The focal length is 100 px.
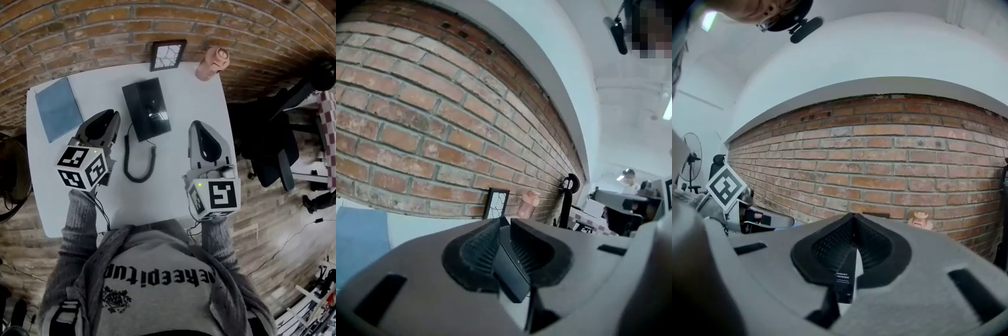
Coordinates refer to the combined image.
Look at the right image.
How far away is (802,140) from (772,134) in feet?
1.250

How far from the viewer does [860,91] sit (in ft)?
1.239

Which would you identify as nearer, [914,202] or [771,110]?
[914,202]

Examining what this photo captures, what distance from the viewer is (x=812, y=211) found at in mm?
502

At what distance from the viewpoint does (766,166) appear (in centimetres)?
71.1

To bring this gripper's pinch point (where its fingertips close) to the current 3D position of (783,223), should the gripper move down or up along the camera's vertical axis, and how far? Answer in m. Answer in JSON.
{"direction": "down", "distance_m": 0.066}

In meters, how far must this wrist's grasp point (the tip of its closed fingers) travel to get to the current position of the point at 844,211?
0.358

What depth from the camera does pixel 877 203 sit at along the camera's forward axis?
0.379 metres

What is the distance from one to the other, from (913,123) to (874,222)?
459mm

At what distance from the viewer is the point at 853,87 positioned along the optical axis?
360 mm

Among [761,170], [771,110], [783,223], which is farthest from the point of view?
[761,170]

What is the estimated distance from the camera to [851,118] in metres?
0.460

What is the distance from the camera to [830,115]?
511mm

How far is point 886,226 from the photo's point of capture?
0.073 metres

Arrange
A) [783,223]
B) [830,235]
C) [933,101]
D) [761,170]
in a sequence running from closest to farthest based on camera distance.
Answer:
[830,235], [783,223], [933,101], [761,170]

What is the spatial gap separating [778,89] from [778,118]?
23.0 cm

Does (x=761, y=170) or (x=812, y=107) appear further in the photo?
(x=761, y=170)

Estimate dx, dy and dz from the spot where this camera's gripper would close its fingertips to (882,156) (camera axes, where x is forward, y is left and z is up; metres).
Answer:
(0.279, -0.172, 0.099)

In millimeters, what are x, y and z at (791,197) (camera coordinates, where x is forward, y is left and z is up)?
(570, 298, -180)

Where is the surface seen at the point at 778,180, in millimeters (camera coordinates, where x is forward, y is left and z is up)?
(632, 424, -83)

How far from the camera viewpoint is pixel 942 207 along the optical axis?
0.873 feet

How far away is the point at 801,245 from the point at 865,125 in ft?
1.552

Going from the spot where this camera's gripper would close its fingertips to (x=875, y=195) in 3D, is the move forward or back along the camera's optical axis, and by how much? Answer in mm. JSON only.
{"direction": "forward", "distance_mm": 279}

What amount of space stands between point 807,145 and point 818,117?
177 mm

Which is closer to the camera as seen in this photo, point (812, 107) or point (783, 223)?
point (783, 223)

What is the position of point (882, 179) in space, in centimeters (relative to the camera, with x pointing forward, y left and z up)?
(38.0, -17.2, -4.8)

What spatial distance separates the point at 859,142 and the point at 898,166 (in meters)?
0.199
